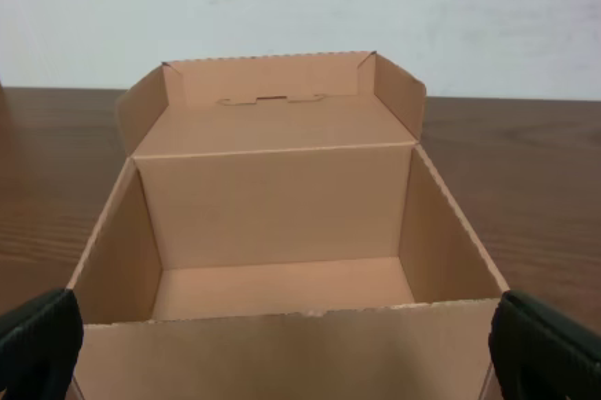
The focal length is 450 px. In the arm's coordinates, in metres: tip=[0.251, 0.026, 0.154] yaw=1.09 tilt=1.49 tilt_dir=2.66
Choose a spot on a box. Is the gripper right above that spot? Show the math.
Box: pixel (286, 279)
Where the gripper would land: below the picture
Error right in the picture ≈ -0.001 m
Error up in the picture ≈ 0.172 m
Picture right, in the arm's axes = (cos(yaw), sin(yaw)) = (cos(1.09), sin(1.09)) = (0.462, 0.887)
Picture up, in the arm's axes = (-sin(yaw), cos(yaw)) = (-0.887, 0.462)
Move = error right × picture right + error up × picture up = -0.001 × (0.462, 0.887) + 0.172 × (-0.887, 0.462) = (-0.153, 0.079) m
Goal = tip + move = (0.251, 0.026) + (-0.153, 0.079) = (0.098, 0.105) m
Length of the move = √((-0.153)² + 0.079²) = 0.172 m
Lined up (within 0.02 m)? 0.172 ≥ 0.02, so no
